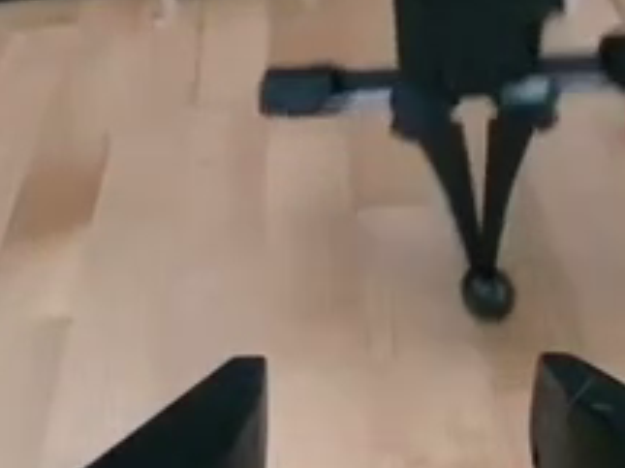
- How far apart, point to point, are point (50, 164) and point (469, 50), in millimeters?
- 296 mm
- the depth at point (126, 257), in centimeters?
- 48.8 cm
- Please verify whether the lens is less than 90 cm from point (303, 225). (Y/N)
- Y
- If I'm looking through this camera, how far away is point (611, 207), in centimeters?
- 47.2 cm
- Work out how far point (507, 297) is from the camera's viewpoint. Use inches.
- 15.9 in
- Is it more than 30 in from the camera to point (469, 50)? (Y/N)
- N
